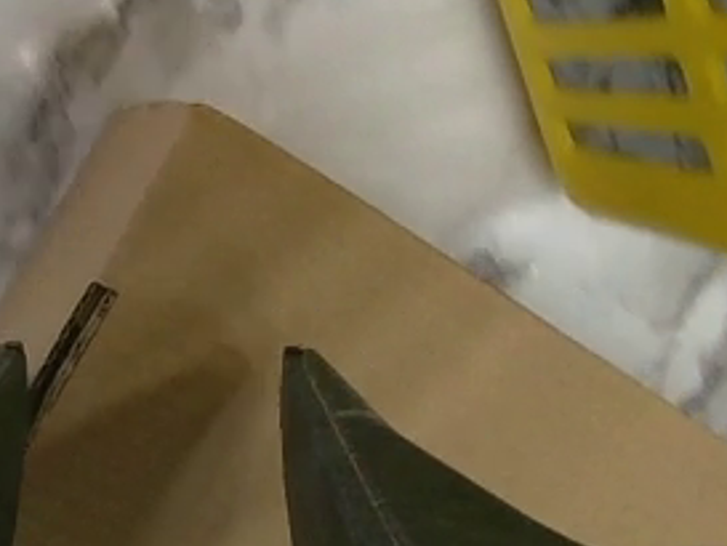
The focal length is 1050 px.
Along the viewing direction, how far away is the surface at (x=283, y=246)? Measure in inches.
6.3 inches
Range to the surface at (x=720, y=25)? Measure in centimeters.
17.0 centimeters
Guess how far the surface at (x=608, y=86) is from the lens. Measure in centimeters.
20.5 centimeters
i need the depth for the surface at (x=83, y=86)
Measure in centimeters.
19.5 centimeters
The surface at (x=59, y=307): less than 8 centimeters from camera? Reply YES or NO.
NO
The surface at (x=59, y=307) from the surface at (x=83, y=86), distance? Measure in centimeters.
6.0 centimeters
